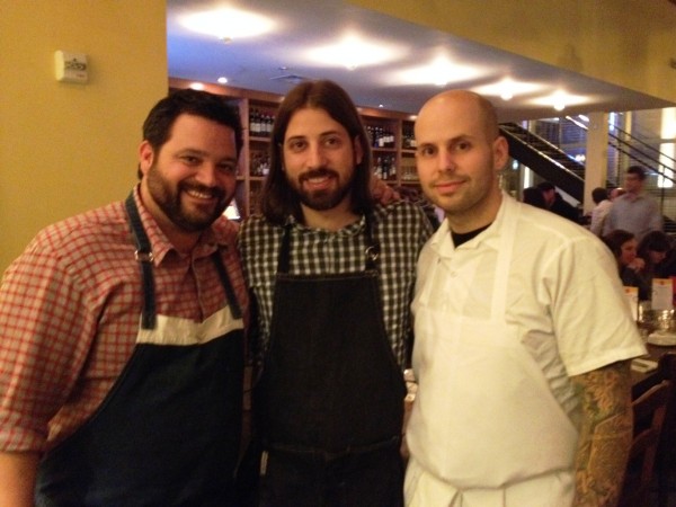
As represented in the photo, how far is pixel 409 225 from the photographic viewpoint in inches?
68.3

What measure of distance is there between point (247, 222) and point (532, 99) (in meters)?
6.87

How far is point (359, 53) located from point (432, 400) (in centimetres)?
411

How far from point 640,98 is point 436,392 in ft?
25.6

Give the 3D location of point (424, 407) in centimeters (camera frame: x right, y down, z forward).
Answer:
(21, 38, 150)

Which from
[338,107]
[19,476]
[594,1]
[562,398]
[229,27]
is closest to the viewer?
[19,476]

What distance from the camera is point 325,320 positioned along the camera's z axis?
61.4 inches

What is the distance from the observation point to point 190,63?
17.5 ft

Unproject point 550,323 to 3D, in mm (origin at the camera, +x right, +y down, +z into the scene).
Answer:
(468, 155, 1348)

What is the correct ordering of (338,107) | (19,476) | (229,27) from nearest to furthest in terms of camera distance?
(19,476) < (338,107) < (229,27)

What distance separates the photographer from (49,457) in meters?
1.29

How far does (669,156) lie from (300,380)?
12319 millimetres

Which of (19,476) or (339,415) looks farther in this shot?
(339,415)

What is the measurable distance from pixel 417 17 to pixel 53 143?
105 inches

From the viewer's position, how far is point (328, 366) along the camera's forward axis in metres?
1.54

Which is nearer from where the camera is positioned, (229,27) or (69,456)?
(69,456)

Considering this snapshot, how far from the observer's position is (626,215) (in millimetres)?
6555

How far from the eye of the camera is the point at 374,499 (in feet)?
5.08

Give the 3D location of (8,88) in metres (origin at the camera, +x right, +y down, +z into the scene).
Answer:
(-1.34, -0.67, 2.48)

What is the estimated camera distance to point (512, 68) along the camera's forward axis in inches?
230

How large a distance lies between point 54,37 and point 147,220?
5.48 feet

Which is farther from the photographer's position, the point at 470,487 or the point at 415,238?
the point at 415,238

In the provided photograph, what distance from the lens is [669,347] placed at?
11.0 feet
